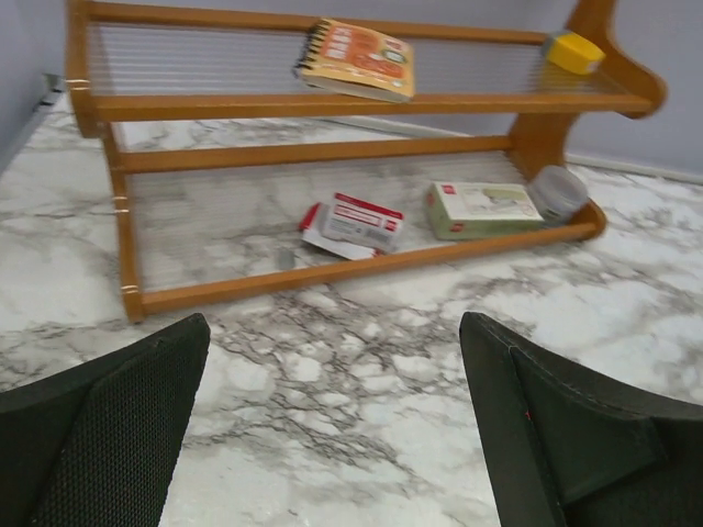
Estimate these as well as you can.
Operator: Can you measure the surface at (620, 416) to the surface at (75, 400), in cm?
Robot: 9.1 cm
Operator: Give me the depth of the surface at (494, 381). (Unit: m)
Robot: 0.116 m
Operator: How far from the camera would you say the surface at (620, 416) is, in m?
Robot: 0.063 m
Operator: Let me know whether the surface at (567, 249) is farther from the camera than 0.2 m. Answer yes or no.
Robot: yes
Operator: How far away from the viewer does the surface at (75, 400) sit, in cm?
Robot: 7.8 cm
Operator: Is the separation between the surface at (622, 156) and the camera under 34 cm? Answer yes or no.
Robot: no
